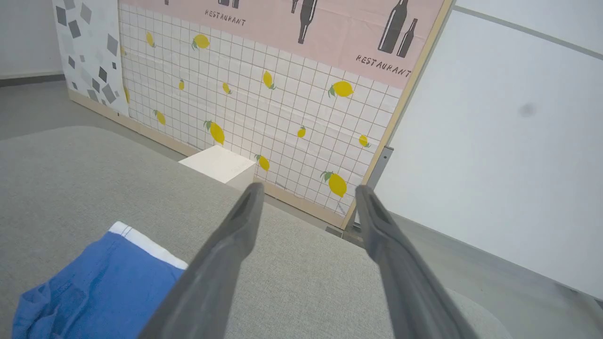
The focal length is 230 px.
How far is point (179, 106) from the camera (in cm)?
108.4
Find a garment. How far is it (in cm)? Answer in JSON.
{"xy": [97, 302], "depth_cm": 22.3}
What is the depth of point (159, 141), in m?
1.23
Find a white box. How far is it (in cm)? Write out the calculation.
Location: (220, 164)
Opposite edges: (197, 153), (252, 178)
Size in pixels = sqrt((252 - 197)^2 + (178 - 153)^2) = 60 px
Actual size ≈ 25.8 cm
Depth = focal length * actual size / size in pixels = 230 * 25.8 / 60 = 98.9 cm
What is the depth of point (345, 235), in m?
0.96
